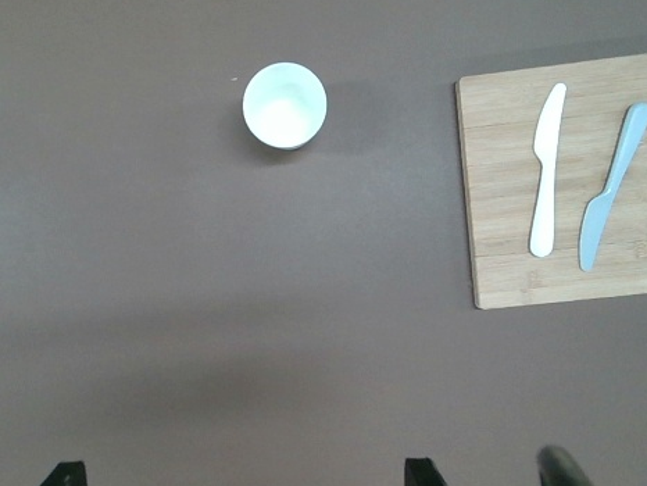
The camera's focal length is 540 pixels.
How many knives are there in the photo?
Two
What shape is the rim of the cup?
Round
Please report the distance between the lens and the spot at (233, 124). Give it in centimetres. Digits only.
57.2
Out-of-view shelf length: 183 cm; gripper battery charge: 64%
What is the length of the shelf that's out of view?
The shelf is 183 cm long.
What's the depth to the spot at (608, 107)? Give it in centimetres. Digits only.
56.7
What's the distance to the spot at (507, 422) from the camera position? Give it in centimetres. Digits only.
57.9
If I'm looking through this camera, how far away is the wooden cutting board located at (583, 202)? Give it in centimetres. Digits only.
56.8
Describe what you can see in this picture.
A plain grey-brown surface holds a small pale cup near the top and a light wooden board on the right. A white knife and a light blue knife lie on the board, pointing in opposite directions. A few dark objects, probably parts of the gripper, poke in along the bottom edge.
